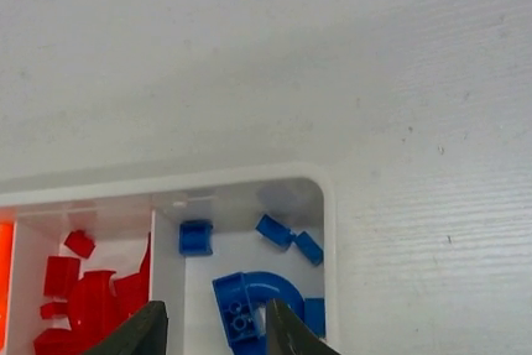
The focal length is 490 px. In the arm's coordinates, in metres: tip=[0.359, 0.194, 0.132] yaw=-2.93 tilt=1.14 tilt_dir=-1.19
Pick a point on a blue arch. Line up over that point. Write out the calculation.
Blue arch: pixel (254, 295)
Where the gripper would land: (298, 331)
Offset right in the picture ~ -0.015 m
Offset up in the picture ~ 0.016 m
Picture right, in the arm's axes = (cos(yaw), sin(yaw)) = (cos(-2.93), sin(-2.93)) = (-0.978, -0.210)
Picture up, in the arm's axes = (-sin(yaw), cos(yaw)) = (0.210, -0.978)
Move = offset right * picture right + offset up * picture up = -0.015 * (-0.978, -0.210) + 0.016 * (0.210, -0.978) = (0.018, -0.012) m
Goal = tip + move = (0.359, 0.194) + (0.018, -0.012) = (0.377, 0.182) m
Distance to move = sqrt(0.018**2 + (-0.012)**2) = 0.022 m
Already lined up (within 0.02 m)? 0.022 >= 0.02, so no
